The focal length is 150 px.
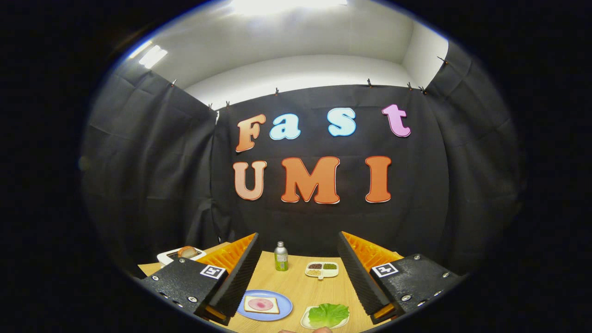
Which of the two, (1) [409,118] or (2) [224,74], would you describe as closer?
(1) [409,118]

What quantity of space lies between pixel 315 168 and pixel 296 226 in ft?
1.431

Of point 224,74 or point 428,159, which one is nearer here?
point 428,159

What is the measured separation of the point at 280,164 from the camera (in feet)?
3.316

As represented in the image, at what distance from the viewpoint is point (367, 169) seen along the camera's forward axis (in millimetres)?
848

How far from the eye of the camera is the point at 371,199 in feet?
2.644

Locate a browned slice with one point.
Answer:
(187, 251)

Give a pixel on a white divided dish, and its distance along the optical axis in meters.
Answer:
(323, 270), 0.565 meters

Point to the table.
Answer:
(305, 286)

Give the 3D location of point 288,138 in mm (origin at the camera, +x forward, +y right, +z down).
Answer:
(1046, -85, -276)

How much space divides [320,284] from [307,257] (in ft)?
0.961

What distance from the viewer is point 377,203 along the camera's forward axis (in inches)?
31.20

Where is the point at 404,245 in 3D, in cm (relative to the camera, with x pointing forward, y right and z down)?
(68.1, 65.7, 53.1)

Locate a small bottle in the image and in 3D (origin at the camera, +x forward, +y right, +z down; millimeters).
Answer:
(280, 256), at (573, -88, 426)

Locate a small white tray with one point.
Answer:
(307, 321)

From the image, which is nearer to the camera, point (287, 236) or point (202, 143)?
point (287, 236)

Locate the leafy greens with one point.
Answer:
[329,315]

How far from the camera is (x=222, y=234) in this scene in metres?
1.089

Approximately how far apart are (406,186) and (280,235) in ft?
2.891

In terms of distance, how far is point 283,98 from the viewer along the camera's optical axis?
1.165 m

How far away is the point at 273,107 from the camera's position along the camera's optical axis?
1.167 m

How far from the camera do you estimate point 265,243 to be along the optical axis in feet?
3.135

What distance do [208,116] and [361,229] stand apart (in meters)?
1.703
